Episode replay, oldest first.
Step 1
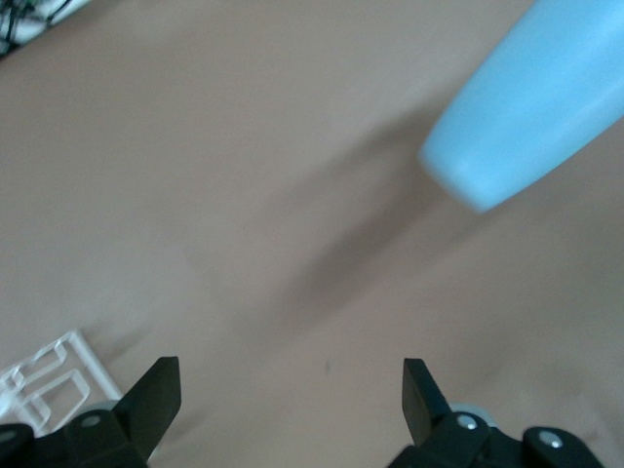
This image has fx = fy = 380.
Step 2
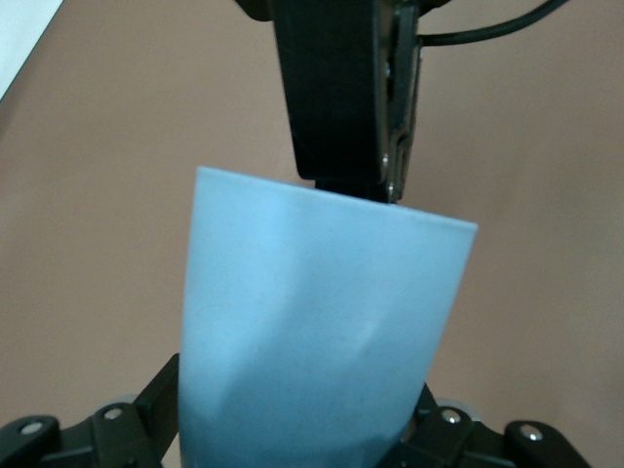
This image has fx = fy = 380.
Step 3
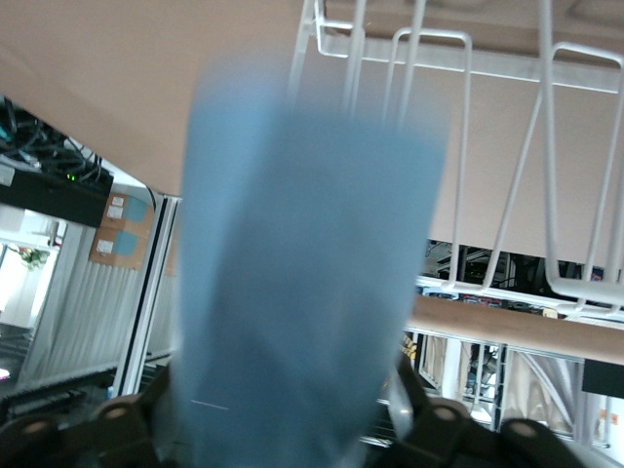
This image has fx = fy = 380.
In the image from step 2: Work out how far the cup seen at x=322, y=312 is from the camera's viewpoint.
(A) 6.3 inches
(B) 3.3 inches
B

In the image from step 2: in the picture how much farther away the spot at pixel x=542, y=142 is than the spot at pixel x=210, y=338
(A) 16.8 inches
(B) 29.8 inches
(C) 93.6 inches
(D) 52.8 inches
A

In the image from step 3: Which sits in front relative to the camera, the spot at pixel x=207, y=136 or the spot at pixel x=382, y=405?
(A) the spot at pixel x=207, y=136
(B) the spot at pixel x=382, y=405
A

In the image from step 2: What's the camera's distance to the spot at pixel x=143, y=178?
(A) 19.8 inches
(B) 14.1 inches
A

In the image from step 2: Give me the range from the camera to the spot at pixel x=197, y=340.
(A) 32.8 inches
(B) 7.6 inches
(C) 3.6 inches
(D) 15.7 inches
C

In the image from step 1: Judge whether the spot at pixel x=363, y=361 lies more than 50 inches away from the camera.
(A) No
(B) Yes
A

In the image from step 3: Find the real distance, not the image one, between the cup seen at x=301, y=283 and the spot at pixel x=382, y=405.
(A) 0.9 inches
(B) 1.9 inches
B

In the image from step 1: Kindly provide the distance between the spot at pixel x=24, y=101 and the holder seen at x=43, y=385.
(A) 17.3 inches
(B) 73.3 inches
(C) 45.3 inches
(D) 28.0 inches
A

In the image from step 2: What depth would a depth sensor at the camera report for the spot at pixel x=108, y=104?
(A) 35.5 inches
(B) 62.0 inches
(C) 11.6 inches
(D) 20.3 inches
D

